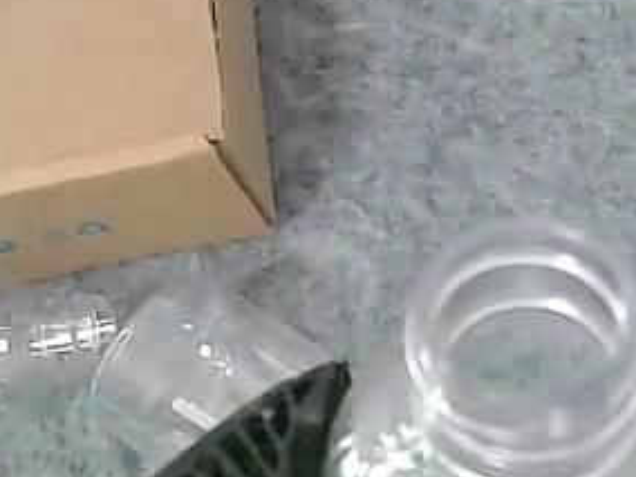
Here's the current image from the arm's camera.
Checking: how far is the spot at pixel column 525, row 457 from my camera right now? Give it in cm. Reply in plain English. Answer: Close to 10.2 centimetres.
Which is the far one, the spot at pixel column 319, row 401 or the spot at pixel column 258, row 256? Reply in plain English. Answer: The spot at pixel column 258, row 256 lies farther out.
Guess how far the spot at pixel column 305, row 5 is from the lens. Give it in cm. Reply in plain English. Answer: It's roughly 32.1 centimetres from the lens.
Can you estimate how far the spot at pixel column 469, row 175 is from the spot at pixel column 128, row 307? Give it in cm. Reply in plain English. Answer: Just about 10.1 centimetres.
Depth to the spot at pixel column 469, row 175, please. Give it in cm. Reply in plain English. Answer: It's 28.6 centimetres away.
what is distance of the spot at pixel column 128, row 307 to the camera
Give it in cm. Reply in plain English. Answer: I'd estimate 28.5 centimetres.
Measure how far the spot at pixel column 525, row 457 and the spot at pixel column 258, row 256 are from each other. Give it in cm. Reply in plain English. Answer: Roughly 18.7 centimetres.
